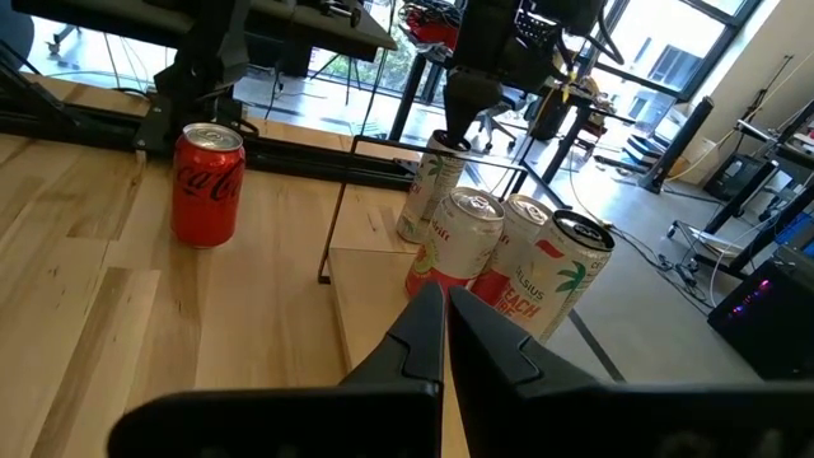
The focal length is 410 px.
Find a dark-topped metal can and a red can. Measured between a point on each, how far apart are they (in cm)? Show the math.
Dark-topped metal can: pixel (566, 258), depth: about 31.7 cm
Red can: pixel (210, 153), depth: about 38.9 cm
Offset in the image plane: about 32.5 cm
Depth offset = 38.9 - 31.7 = 7.2 cm
Total distance = sqrt(offset in the image plane^2 + depth offset^2) = sqrt(32.5^2 + 7.2^2) = 33.3 cm
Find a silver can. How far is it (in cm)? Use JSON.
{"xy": [439, 172], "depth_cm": 53.2}
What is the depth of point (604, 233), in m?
0.34
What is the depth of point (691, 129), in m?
4.06
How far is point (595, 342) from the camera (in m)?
1.94
